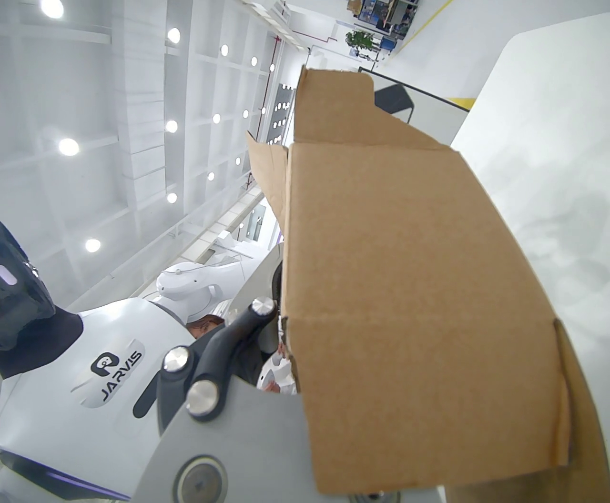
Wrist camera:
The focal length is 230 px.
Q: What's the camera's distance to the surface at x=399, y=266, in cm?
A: 7
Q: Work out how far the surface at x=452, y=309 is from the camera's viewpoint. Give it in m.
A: 0.06
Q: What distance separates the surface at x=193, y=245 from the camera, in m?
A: 5.94
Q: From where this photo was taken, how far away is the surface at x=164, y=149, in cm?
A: 475
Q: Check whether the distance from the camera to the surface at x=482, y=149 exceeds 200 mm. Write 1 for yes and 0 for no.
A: 1
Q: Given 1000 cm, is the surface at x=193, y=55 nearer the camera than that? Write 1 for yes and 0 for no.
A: 1
